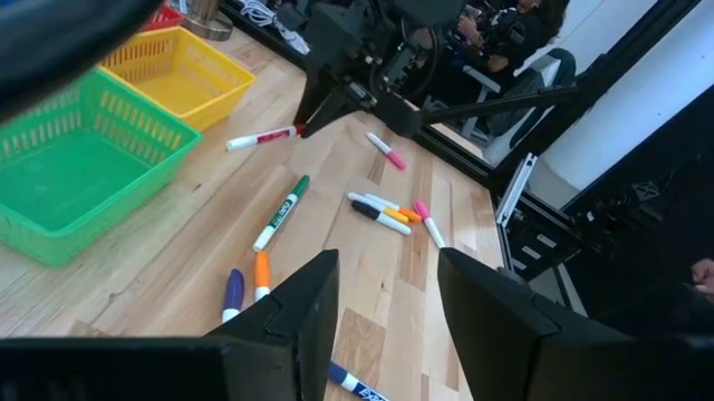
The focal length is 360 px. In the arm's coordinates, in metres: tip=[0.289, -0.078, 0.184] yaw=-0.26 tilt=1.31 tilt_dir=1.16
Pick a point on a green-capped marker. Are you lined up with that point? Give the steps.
Green-capped marker: at (296, 194)
Going straight down, the gripper lands: below the picture
Offset right in the picture ≈ 0.002 m
Offset up in the picture ≈ 0.256 m
Picture right, in the arm's axes = (cos(yaw), sin(yaw)) = (cos(-0.26), sin(-0.26)) = (0.966, -0.257)
Picture up, in the arm's axes = (-sin(yaw), cos(yaw)) = (0.257, 0.966)
Move = offset right × picture right + offset up × picture up = 0.002 × (0.966, -0.257) + 0.256 × (0.257, 0.966) = (0.068, 0.247) m
Target = tip + move = (0.289, -0.078) + (0.068, 0.247) = (0.357, 0.169) m
Length of the move = √(0.068² + 0.247²) = 0.256 m
Lined up (within 0.02 m)? 0.256 ≥ 0.02, so no
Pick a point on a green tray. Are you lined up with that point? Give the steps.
Green tray: at (95, 148)
Going straight down, the gripper lands: below the picture
Offset right in the picture ≈ -0.184 m
Offset up in the picture ≈ 0.212 m
Picture right, in the arm's axes = (cos(yaw), sin(yaw)) = (cos(-0.26), sin(-0.26)) = (0.966, -0.257)
Picture up, in the arm's axes = (-sin(yaw), cos(yaw)) = (0.257, 0.966)
Move = offset right × picture right + offset up × picture up = -0.184 × (0.966, -0.257) + 0.212 × (0.257, 0.966) = (-0.123, 0.252) m
Target = tip + move = (0.289, -0.078) + (-0.123, 0.252) = (0.166, 0.174) m
Length of the move = √((-0.123)² + 0.252²) = 0.280 m
Lined up (within 0.02 m)? 0.280 ≥ 0.02, so no
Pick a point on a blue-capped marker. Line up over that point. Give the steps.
Blue-capped marker: at (340, 377)
Going straight down, the gripper lands: below the picture
Offset right in the picture ≈ 0.074 m
Offset up in the picture ≈ 0.069 m
Picture right, in the arm's axes = (cos(yaw), sin(yaw)) = (cos(-0.26), sin(-0.26)) = (0.966, -0.257)
Picture up, in the arm's axes = (-sin(yaw), cos(yaw)) = (0.257, 0.966)
Move = offset right × picture right + offset up × picture up = 0.074 × (0.966, -0.257) + 0.069 × (0.257, 0.966) = (0.089, 0.048) m
Target = tip + move = (0.289, -0.078) + (0.089, 0.048) = (0.378, -0.030) m
Length of the move = √(0.089² + 0.048²) = 0.101 m
Lined up to begin with (within 0.02 m)? 0.101 ≥ 0.02, so no
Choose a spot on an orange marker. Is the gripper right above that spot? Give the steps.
Orange marker: at (261, 260)
Going straight down, the gripper lands: below the picture
Offset right in the picture ≈ -0.013 m
Offset up in the picture ≈ 0.151 m
Picture right, in the arm's axes = (cos(yaw), sin(yaw)) = (cos(-0.26), sin(-0.26)) = (0.966, -0.257)
Picture up, in the arm's axes = (-sin(yaw), cos(yaw)) = (0.257, 0.966)
Move = offset right × picture right + offset up × picture up = -0.013 × (0.966, -0.257) + 0.151 × (0.257, 0.966) = (0.026, 0.149) m
Target = tip + move = (0.289, -0.078) + (0.026, 0.149) = (0.315, 0.071) m
Length of the move = √(0.026² + 0.149²) = 0.151 m
Lined up (within 0.02 m)? 0.151 ≥ 0.02, so no
